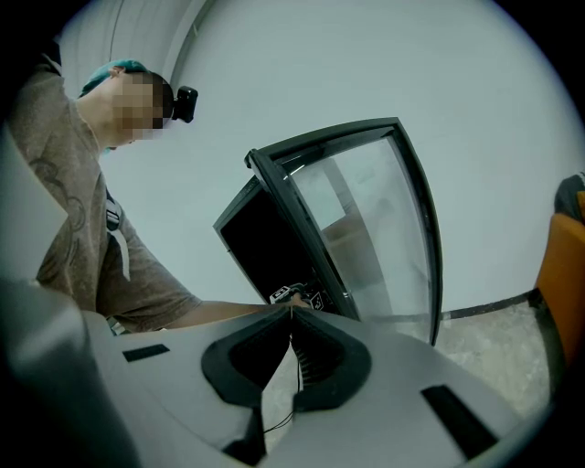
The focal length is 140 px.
In terms of distance to the camera, between point <399, 289> and point <344, 128> the larger belongs to point <399, 289>.
The camera's distance to point <209, 159> comes out to 76.0 cm.
Point <355, 131> and point <236, 286> sit about 99.4 cm from each other.
Between point <355, 131> and point <213, 249>, the one more in the foreground is point <355, 131>.
Between point <236, 286> and point <228, 221>, the object deeper in the scene is point <236, 286>.
From point <399, 289> to point <209, 159> it is 134.4 cm.
